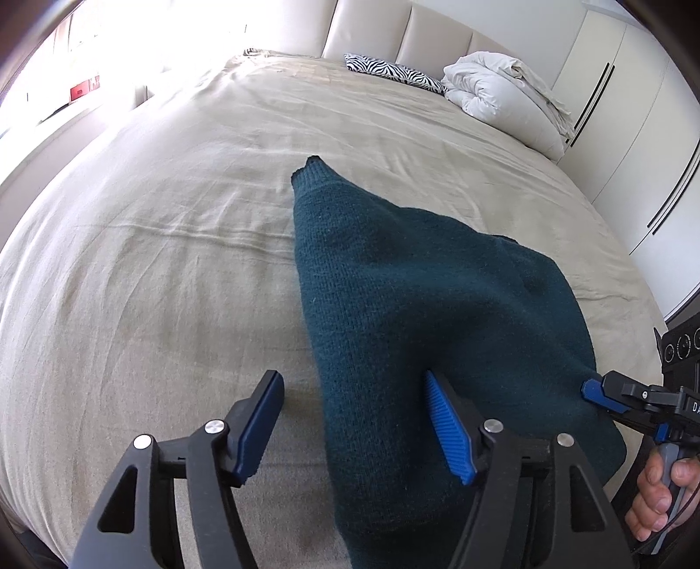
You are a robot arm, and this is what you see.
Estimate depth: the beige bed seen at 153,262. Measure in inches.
5.2
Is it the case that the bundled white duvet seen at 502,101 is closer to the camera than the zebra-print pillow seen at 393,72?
yes
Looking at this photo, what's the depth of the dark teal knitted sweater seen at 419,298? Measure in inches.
4.5
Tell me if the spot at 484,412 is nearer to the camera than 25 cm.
yes
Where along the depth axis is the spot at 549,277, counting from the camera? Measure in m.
0.197
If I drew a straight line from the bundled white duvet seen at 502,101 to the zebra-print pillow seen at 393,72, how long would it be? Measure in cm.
61.5
